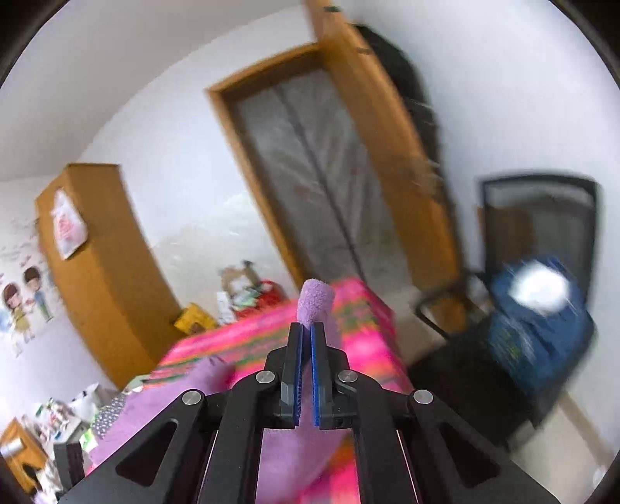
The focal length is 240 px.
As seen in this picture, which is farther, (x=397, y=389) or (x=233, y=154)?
(x=233, y=154)

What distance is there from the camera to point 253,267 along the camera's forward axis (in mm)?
1614

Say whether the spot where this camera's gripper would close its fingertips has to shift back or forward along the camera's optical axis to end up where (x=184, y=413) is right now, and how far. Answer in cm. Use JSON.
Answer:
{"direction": "back", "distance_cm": 7.1}

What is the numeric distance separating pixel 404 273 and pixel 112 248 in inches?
88.09

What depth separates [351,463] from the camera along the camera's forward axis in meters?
0.21

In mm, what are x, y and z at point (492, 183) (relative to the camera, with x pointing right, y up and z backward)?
(536, 241, -516)

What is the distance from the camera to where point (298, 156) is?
1.66 m

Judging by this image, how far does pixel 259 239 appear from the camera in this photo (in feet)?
5.12

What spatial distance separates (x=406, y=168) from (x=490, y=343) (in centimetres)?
67.6

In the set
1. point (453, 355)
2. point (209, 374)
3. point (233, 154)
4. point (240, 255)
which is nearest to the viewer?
point (209, 374)

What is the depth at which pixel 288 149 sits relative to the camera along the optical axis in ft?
5.39

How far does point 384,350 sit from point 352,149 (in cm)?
162.4

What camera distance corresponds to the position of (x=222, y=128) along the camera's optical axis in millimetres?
1342

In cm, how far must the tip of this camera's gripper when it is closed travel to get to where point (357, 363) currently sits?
30.6

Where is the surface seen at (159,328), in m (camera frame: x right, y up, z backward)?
(-1.044, -0.434, -1.393)

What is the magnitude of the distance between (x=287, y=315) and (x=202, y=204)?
3.872 ft

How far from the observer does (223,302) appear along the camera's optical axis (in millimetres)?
1529

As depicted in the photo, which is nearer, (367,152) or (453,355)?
(453,355)

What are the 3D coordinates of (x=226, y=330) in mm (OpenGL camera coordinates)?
(-288, -225, -782)

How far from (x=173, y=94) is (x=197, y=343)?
1774 millimetres

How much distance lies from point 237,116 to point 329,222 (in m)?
1.12

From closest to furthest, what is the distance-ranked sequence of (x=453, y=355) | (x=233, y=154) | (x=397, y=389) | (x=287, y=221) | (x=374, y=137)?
(x=397, y=389) → (x=453, y=355) → (x=374, y=137) → (x=233, y=154) → (x=287, y=221)

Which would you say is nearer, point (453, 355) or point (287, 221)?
point (453, 355)

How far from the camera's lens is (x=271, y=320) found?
2.346 feet

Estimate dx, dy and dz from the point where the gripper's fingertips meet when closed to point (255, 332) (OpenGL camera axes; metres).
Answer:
(-0.158, -0.160, -0.553)

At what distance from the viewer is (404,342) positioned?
1.35 metres

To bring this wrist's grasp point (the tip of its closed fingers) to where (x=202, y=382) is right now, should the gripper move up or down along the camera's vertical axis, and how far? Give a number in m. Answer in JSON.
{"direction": "down", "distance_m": 0.208}
